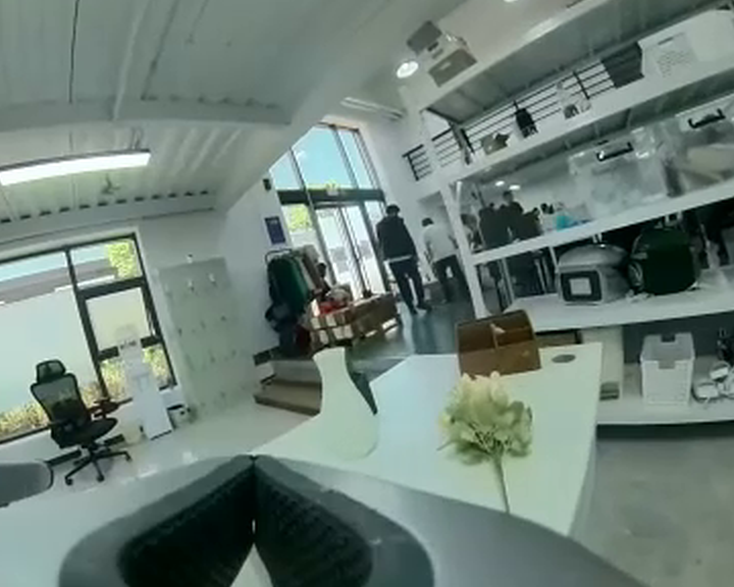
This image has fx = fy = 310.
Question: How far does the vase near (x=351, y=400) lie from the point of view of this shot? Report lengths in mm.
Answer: Roughly 547mm from the viewpoint.

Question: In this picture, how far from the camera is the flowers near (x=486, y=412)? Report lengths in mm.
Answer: 468mm or so.

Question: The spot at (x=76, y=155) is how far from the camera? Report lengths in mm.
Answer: I'd say 1396mm.

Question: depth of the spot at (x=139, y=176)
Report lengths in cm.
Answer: It's about 256.8cm away.

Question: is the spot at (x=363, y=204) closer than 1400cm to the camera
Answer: Yes.

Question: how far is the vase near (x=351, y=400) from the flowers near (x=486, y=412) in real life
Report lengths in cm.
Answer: approx 22.4cm

